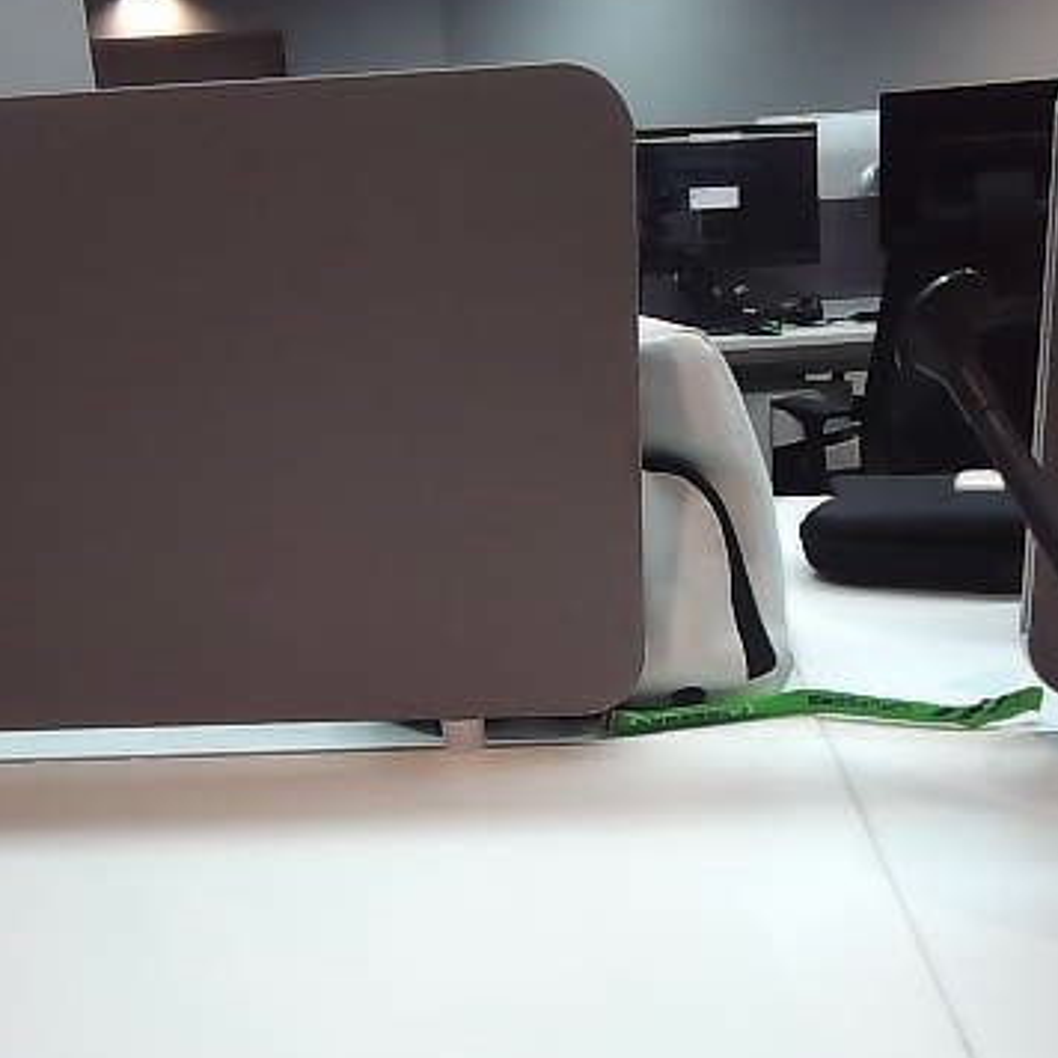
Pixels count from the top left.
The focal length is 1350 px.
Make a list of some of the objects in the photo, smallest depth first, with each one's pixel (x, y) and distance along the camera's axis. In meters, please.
- white backpack: [711, 560]; 0.765 m
- green lanyard: [789, 702]; 0.775 m
- black office chair: [827, 420]; 3.362 m
- black computer monitor: [735, 197]; 3.575 m

